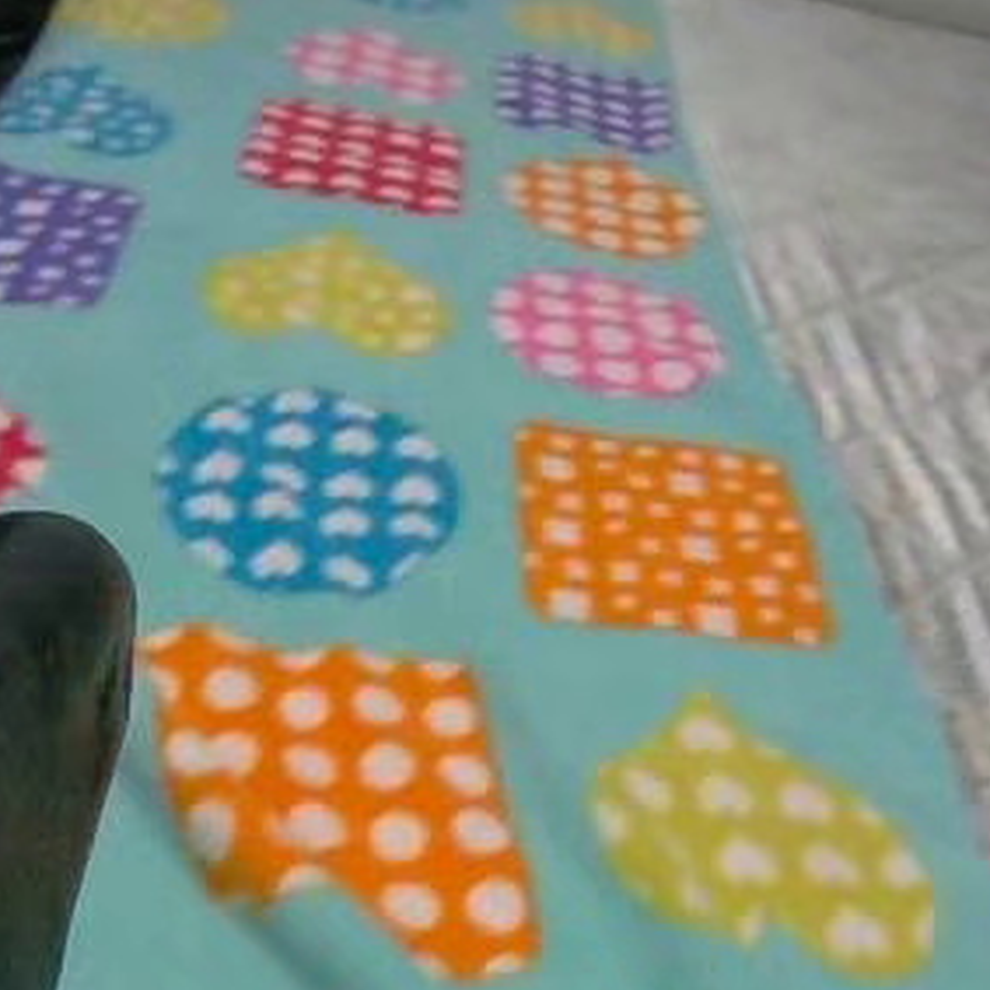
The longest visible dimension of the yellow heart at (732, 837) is 4.8 inches.
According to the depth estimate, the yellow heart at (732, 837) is 19.2 inches from the camera.
